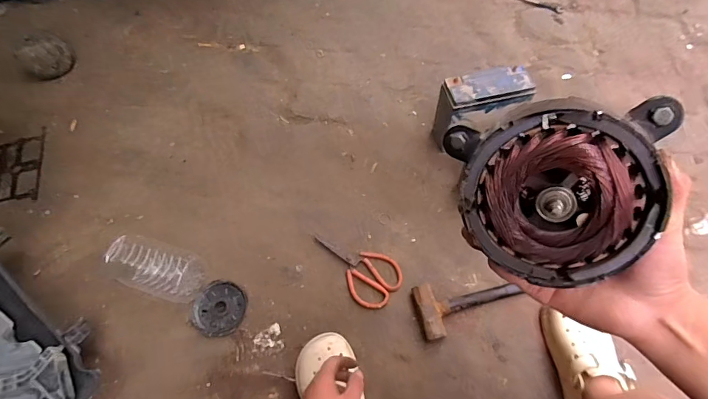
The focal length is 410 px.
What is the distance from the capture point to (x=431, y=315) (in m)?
0.750

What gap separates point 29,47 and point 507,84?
116.8 cm

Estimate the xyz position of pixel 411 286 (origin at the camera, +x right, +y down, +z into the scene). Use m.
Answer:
(0.114, 0.172, 0.809)

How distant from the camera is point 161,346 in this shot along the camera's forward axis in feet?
2.550

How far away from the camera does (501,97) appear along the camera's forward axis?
83.7cm

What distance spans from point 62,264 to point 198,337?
0.347 metres

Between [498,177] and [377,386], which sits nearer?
[498,177]

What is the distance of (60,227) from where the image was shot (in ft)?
2.938

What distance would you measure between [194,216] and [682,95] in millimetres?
1181

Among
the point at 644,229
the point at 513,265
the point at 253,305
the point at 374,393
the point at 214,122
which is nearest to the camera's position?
the point at 644,229

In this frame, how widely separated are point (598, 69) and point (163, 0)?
4.143 ft

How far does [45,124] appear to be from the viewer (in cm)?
102.4

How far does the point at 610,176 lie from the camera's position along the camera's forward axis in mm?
226

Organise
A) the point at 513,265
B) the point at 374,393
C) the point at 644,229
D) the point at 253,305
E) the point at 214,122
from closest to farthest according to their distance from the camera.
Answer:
the point at 644,229
the point at 513,265
the point at 374,393
the point at 253,305
the point at 214,122

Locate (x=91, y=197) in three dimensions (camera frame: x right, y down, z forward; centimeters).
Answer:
(-59.9, -0.4, 93.1)

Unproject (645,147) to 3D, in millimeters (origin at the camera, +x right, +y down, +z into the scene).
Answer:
(154, -27, 215)

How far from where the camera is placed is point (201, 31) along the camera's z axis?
3.800 feet

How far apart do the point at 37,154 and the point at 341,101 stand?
2.490 feet

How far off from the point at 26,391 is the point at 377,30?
1.084 meters

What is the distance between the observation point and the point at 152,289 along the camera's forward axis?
31.48 inches

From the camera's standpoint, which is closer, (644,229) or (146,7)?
(644,229)

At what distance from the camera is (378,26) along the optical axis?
1134 mm
